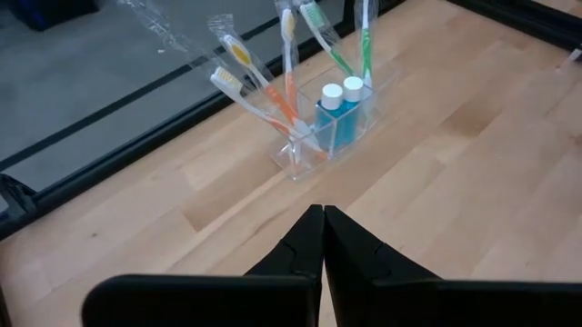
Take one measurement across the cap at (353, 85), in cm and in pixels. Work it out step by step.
Actual size ≈ 2.8 cm
Edges: (353, 76), (353, 101)
Size in pixels = 101 − 76 = 25 px
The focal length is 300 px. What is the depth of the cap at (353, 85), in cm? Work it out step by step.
Distance = focal length × actual size / size in pixels = 300 × 2.8 / 25 = 33.6 cm
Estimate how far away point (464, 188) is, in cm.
36.5
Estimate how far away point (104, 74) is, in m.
1.853
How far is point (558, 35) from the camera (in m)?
0.510
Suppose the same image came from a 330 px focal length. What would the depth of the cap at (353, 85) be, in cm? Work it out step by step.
Distance = focal length × actual size / size in pixels = 330 × 2.8 / 25 = 37.0 cm
